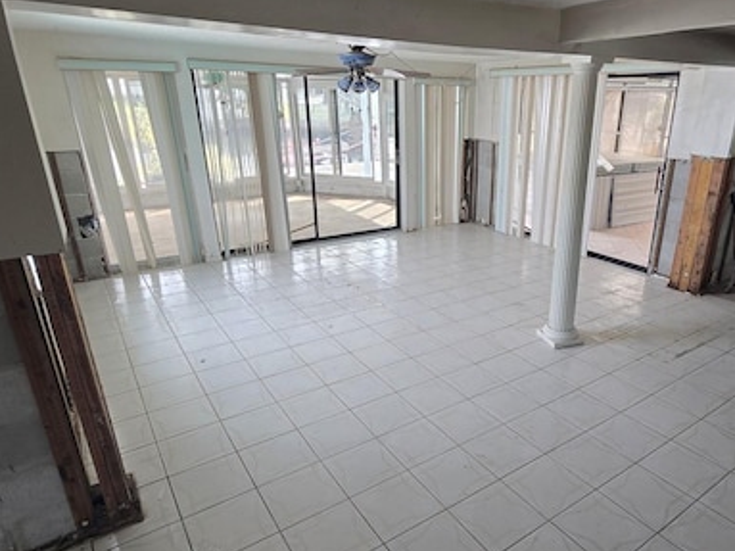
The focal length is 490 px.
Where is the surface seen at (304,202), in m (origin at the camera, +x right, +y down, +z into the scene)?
(-0.98, -1.22, 8.62)

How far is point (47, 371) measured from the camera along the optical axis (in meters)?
2.11

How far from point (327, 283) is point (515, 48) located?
3.13 metres

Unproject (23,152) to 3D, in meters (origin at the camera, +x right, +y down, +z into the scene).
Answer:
(-1.10, -0.40, 1.84)

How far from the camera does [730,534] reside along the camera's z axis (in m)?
1.98

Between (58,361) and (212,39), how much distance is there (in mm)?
3971

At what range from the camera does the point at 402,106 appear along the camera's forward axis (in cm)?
648

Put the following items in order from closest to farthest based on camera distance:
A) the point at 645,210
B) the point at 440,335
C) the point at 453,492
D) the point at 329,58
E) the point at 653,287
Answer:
the point at 453,492 → the point at 440,335 → the point at 653,287 → the point at 329,58 → the point at 645,210

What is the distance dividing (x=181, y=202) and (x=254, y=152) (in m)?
0.95

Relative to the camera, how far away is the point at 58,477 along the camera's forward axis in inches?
89.1

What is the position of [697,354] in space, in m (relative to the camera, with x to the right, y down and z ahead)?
(2.58, 0.61, 3.46)

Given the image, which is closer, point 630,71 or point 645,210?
point 630,71

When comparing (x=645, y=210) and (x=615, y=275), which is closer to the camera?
(x=615, y=275)

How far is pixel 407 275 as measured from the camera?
17.7 ft

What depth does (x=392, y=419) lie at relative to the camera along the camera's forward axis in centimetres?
299

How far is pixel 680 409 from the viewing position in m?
2.83

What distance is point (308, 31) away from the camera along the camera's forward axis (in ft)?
7.09

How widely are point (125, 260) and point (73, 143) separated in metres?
1.21

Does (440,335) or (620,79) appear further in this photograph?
(620,79)

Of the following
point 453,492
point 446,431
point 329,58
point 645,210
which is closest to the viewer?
point 453,492

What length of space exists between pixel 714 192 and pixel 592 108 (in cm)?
212

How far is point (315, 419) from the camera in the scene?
120 inches

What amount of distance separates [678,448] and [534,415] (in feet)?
2.69
